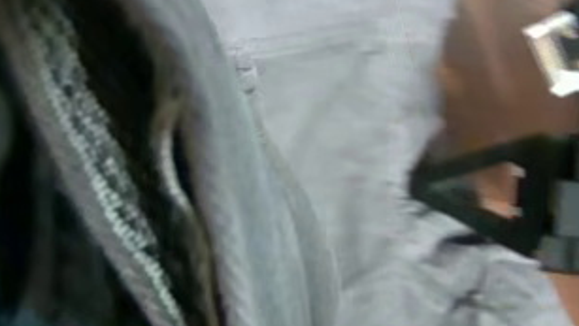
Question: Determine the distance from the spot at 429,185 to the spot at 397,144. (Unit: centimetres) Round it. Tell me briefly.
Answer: Measured point to point, the spot at 429,185 and the spot at 397,144 are 3 cm apart.

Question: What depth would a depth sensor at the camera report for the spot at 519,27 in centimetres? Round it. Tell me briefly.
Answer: From the viewpoint of this photo, the spot at 519,27 is 50 cm away.

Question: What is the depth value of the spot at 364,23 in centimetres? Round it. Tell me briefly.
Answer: The spot at 364,23 has a depth from the camera of 35 cm.

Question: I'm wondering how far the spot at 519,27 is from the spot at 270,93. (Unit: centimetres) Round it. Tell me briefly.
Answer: The distance from the spot at 270,93 to the spot at 519,27 is 28 cm.

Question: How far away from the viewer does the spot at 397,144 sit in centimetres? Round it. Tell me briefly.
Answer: Measured from the camera, the spot at 397,144 is 35 cm away.

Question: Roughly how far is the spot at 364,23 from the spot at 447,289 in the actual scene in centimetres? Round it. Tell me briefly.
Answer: A string stretched from the spot at 364,23 to the spot at 447,289 would measure 15 cm.

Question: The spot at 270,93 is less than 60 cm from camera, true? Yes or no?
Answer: yes

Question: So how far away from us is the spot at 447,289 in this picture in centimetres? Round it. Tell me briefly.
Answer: The spot at 447,289 has a depth from the camera of 33 cm.

